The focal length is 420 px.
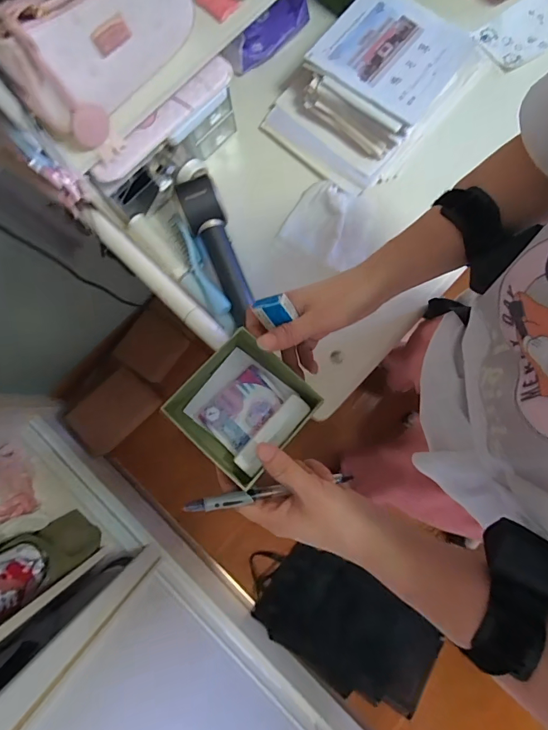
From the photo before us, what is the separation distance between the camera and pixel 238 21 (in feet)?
1.64

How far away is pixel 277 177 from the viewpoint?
0.66m

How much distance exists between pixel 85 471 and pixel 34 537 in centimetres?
19.4

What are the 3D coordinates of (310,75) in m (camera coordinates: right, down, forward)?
(0.053, -0.430, 0.575)

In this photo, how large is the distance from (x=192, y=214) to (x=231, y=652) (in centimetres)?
105.1

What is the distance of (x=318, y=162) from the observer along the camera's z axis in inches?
23.81

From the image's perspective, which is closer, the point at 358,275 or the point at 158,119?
the point at 358,275

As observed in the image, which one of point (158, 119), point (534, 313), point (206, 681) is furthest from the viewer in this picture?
point (206, 681)

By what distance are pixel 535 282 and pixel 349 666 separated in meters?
1.30

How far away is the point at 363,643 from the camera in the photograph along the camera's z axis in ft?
4.17

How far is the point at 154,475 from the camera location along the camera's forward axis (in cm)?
127.5

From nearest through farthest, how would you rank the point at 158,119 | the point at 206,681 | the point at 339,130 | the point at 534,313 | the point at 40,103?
1. the point at 534,313
2. the point at 40,103
3. the point at 158,119
4. the point at 339,130
5. the point at 206,681

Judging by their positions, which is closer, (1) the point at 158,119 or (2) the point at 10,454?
(1) the point at 158,119

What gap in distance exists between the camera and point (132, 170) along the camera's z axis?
51.4 cm

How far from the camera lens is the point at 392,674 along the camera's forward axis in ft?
4.00

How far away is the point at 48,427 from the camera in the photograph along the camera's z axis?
123.0 cm

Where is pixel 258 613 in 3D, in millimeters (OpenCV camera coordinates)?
(-44, 691, 1269)

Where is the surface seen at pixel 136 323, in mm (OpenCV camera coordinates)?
(-393, -134, 1200)

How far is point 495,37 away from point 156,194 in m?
0.60

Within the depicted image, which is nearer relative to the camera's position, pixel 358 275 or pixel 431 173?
pixel 358 275

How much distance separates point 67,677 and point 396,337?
711 mm

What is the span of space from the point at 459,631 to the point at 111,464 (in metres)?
1.20

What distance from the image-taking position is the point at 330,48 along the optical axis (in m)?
0.56
